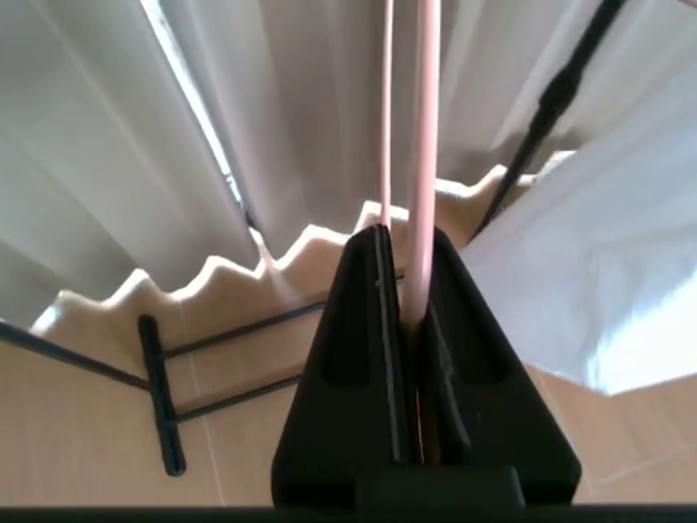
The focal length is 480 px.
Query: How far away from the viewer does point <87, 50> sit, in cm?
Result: 61.5 cm or so.
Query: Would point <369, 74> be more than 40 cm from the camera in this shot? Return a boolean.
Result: True
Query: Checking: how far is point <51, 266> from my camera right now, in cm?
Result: It's roughly 101.7 cm from the lens.
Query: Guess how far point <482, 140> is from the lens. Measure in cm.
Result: About 114.8 cm.
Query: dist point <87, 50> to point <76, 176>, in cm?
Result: 26.2 cm
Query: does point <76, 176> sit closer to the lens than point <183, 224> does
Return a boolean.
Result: True
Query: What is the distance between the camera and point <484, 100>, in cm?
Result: I'd estimate 99.8 cm.
